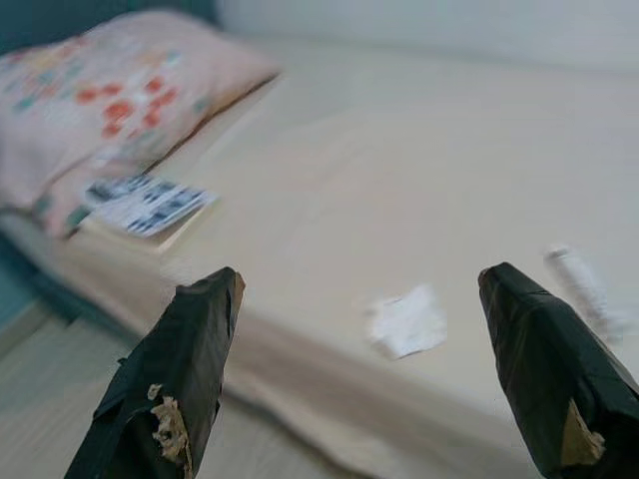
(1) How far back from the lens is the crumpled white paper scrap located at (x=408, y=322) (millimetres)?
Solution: Roughly 473 millimetres from the viewpoint.
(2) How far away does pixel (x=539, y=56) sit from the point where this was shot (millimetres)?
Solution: Roughly 913 millimetres from the viewpoint.
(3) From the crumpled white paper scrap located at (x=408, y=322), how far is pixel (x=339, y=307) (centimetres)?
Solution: About 8.4 centimetres apart.
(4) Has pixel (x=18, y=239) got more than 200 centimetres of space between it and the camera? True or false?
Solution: False
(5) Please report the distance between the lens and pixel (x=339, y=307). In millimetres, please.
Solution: Approximately 498 millimetres.
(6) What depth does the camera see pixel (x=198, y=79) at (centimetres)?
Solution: It's about 82.3 centimetres away.
